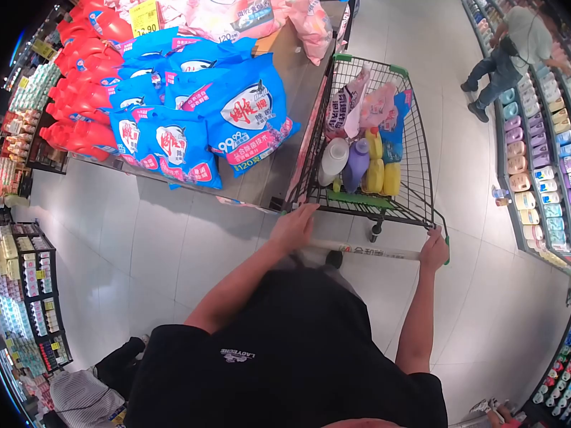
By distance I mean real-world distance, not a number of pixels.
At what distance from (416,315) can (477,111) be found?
77.23 inches

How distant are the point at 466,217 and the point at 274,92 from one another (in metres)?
1.639

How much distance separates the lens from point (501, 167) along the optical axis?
1.163 metres

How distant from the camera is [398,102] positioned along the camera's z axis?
2.638 ft

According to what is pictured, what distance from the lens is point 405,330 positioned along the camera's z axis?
42.0 centimetres

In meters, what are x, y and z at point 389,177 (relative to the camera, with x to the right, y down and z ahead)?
(0.438, -0.160, 0.846)

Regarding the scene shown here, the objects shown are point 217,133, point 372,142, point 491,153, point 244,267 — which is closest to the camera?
point 244,267

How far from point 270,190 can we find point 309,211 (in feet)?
0.599

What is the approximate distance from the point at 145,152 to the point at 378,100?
97.2 centimetres

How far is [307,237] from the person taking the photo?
0.553 metres

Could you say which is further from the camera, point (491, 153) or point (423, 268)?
point (491, 153)

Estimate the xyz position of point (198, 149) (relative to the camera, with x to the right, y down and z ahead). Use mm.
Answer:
(-241, -180, 556)

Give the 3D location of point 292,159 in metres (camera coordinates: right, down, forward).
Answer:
(0.020, -0.171, 0.673)

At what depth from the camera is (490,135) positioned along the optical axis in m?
1.219

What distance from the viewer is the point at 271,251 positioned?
495mm

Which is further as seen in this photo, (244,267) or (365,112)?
(365,112)

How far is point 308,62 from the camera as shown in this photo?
682mm

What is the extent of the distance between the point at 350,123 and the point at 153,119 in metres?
0.642

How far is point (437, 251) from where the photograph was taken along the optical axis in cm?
49.5

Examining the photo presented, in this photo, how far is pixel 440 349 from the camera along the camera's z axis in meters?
1.309

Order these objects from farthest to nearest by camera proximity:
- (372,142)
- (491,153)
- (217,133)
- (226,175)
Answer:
(491,153)
(372,142)
(226,175)
(217,133)

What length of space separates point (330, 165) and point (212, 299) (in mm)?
622

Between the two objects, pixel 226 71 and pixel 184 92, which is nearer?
pixel 226 71
